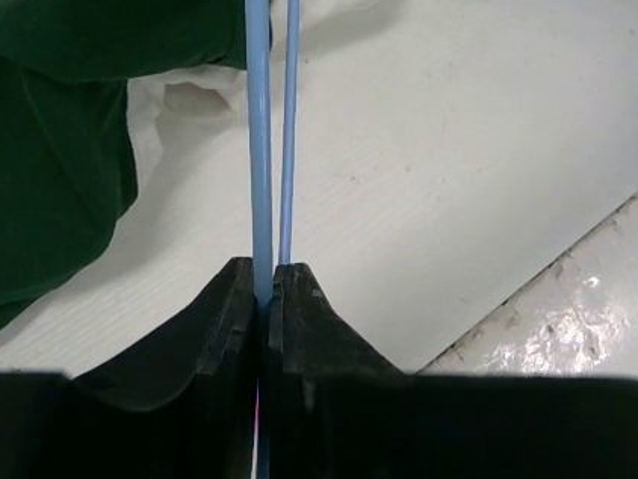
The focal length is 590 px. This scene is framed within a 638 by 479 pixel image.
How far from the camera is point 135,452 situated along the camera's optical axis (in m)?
0.05

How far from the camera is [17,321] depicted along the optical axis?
30.3 cm

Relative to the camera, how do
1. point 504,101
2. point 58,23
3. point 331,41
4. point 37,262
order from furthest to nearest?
1. point 504,101
2. point 331,41
3. point 37,262
4. point 58,23

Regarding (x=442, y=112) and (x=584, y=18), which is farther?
(x=584, y=18)

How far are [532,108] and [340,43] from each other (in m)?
0.14

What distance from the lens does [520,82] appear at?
384 mm

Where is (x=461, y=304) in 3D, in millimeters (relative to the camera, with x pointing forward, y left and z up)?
(379, -89, -40)

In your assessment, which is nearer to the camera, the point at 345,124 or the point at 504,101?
the point at 345,124

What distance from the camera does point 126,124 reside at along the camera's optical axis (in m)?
0.25

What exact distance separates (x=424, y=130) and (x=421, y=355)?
13.9 cm

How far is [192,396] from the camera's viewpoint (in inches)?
2.71

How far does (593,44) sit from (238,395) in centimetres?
39.4

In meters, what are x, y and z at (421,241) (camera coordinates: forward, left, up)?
(0.369, -0.062, 0.000)

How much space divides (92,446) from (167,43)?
7.90 inches

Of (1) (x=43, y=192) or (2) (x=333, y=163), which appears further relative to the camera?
(2) (x=333, y=163)

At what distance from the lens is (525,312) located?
15.44 inches

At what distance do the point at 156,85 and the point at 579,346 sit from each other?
317 millimetres

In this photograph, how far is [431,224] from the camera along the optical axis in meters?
0.37

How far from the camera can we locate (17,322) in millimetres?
303

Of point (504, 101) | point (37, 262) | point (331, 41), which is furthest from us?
point (504, 101)

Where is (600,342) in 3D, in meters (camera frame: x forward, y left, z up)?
(0.410, -0.189, -0.069)

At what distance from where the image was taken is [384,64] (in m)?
0.36

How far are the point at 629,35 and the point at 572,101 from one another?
6.8 cm
